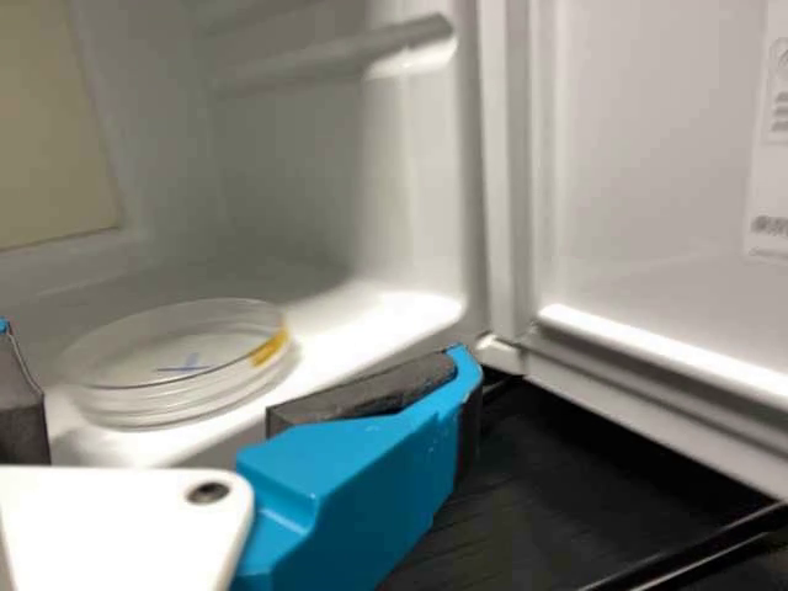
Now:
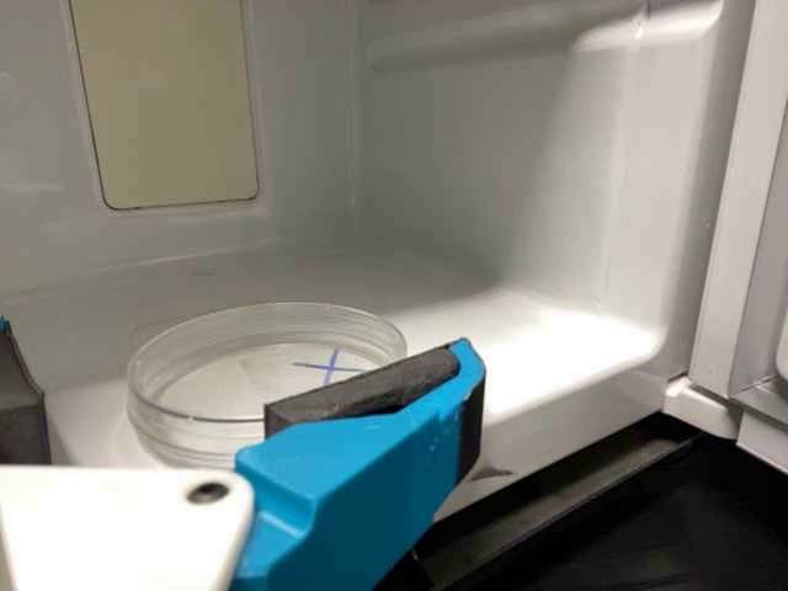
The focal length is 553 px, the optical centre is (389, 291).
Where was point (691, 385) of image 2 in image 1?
[495, 338]
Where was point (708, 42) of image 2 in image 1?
[450, 72]
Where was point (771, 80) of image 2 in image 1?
[497, 100]
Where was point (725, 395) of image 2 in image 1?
[514, 342]
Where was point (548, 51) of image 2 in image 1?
[348, 78]
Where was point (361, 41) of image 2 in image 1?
[201, 67]
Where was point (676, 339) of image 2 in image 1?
[476, 303]
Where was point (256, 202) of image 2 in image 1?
[122, 228]
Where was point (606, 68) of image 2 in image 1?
[389, 93]
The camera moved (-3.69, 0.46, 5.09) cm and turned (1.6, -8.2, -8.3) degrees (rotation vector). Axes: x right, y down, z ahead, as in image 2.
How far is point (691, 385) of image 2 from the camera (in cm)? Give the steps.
Same point in image 1: (495, 338)
Lens distortion: small
With the camera's turn undone = (495, 338) rotated by (-1.6, 8.2, 8.3) degrees = (571, 377)
Shift in x = 571 - 691 = -120 px
Pixels from centre = 571 - 389 = 182 px
Depth = (focal length × move right - pixels from centre × move ahead) / shift = (553 × (-3.69) - 182 × 5.09) / (-120) = (-2040.57 - 926.38) / (-120) = -2966.95 / (-120) = 24.7 cm
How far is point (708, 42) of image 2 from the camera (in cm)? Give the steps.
Same point in image 1: (450, 72)
Lens distortion: small
With the camera's turn undone = (450, 72) rotated by (-1.6, 8.2, 8.3) degrees = (562, 100)
Shift in x = 562 - 708 = -146 px
Pixels from centre = 562 - 389 = 173 px
Depth = (focal length × move right - pixels from centre × move ahead) / shift = (553 × (-3.69) - 173 × 5.09) / (-146) = (-2040.57 - 880.57) / (-146) = -2921.14 / (-146) = 20.0 cm
